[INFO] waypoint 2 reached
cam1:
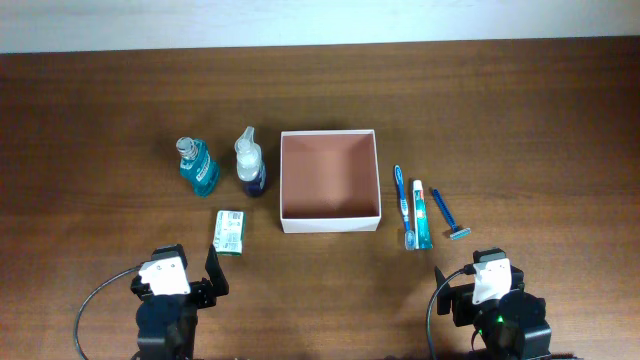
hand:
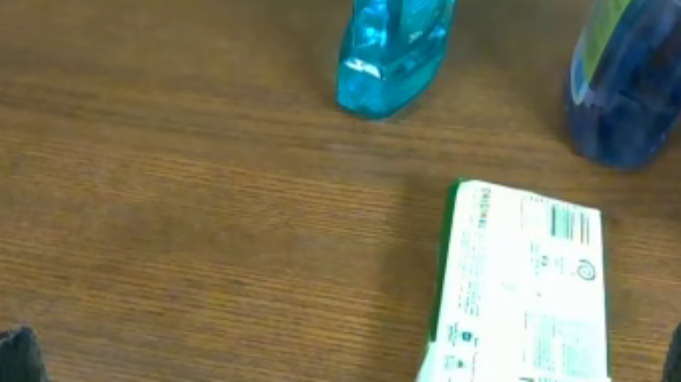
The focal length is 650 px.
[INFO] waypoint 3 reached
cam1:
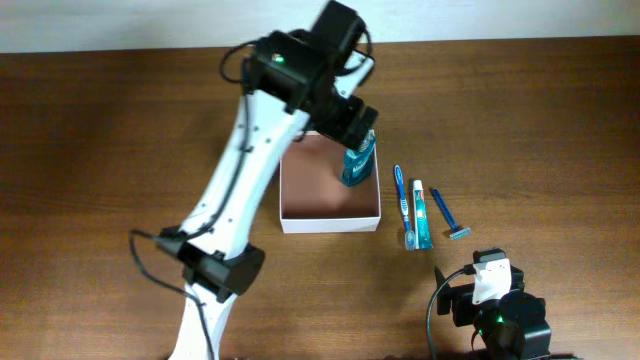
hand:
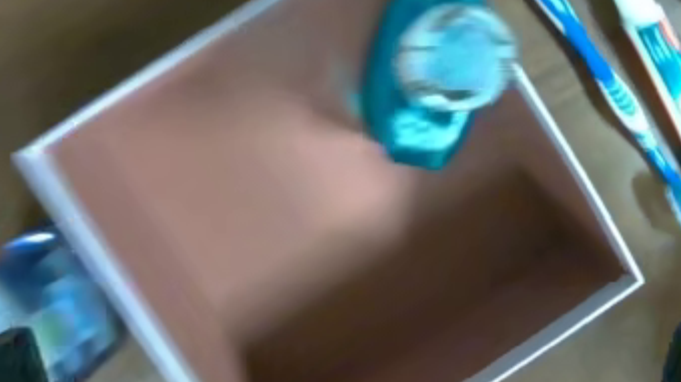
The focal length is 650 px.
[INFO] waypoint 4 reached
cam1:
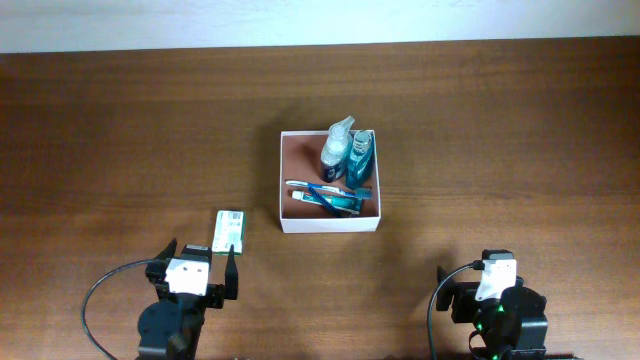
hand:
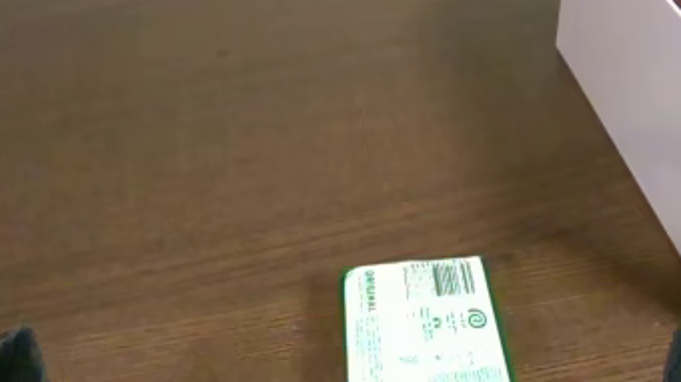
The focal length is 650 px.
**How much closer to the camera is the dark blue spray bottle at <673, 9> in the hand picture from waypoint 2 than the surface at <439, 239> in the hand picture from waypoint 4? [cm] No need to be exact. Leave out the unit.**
8

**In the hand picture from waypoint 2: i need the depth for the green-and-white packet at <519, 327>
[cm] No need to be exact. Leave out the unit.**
21

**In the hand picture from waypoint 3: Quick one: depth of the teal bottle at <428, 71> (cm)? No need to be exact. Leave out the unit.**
19

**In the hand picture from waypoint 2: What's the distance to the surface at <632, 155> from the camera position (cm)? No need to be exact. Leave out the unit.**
27

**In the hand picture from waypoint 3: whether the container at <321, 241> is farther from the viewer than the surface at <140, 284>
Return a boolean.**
true

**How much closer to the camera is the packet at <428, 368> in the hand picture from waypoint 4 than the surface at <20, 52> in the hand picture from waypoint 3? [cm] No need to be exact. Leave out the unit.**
13

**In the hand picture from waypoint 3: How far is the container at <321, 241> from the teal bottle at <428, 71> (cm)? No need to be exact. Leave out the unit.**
19

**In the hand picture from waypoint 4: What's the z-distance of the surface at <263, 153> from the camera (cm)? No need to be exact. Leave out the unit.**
34

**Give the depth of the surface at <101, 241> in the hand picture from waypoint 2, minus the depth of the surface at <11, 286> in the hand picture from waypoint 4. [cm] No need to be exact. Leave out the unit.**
-6

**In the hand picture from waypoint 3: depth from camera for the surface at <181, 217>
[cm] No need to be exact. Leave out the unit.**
36

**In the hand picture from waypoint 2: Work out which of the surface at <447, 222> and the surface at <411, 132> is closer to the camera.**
surface at <447, 222>

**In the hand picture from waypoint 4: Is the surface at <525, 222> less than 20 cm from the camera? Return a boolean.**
false

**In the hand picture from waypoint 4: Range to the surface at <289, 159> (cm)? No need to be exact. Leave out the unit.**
34

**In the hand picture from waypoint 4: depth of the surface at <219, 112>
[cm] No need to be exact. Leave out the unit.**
37

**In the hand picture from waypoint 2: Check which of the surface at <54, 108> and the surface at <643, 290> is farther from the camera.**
surface at <54, 108>

